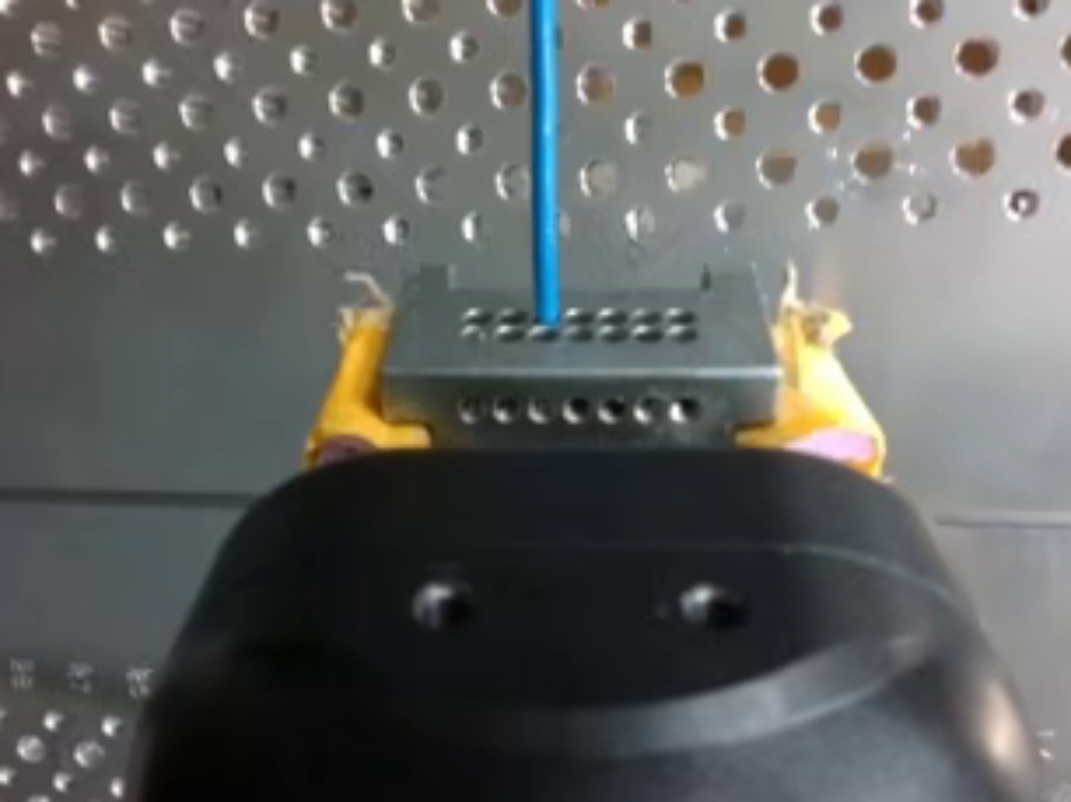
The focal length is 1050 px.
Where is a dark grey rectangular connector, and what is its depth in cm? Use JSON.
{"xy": [652, 372], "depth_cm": 12.2}
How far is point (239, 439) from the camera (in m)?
0.28
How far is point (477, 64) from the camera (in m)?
0.24
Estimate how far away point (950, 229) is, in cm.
22.6
